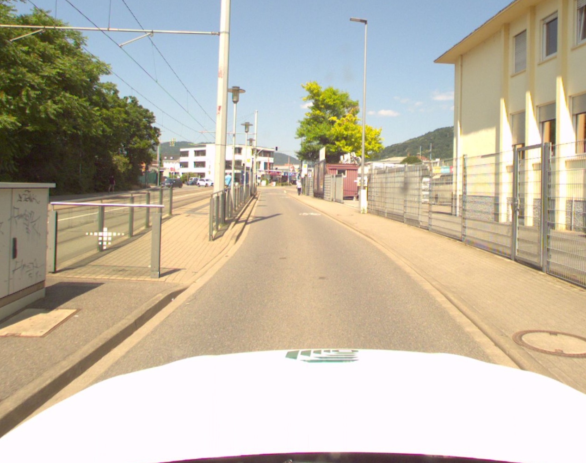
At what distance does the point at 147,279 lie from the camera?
271 inches

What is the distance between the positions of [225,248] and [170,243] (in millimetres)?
1252

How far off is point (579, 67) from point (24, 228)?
13.4 meters

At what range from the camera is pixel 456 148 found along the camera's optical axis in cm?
1959

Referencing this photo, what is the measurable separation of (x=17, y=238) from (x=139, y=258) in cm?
365

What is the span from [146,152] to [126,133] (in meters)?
6.26

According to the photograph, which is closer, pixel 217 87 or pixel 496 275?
pixel 496 275

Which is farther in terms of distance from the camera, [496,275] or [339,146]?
[339,146]

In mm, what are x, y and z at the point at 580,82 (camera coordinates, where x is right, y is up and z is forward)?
(7982, 4041, 11619)

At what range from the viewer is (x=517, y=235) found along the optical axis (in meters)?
8.10

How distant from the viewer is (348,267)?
8.09 meters

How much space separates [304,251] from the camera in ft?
32.1

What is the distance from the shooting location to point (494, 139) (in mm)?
16373

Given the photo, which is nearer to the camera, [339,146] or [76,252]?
[76,252]

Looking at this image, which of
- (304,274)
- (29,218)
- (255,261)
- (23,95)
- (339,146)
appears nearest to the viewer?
(29,218)

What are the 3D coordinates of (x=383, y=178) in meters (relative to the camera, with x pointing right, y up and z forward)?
(3.86, 2.22, 18.59)

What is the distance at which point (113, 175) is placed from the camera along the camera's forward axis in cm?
4833

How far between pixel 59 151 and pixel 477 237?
32.0m

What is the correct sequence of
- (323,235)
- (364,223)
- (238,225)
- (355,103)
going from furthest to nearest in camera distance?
(355,103)
(364,223)
(238,225)
(323,235)

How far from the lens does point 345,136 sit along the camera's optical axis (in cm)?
4963

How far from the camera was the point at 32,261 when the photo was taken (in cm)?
509

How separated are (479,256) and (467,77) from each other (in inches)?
497

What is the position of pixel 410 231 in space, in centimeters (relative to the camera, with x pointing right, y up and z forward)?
(352, 4, 1320)
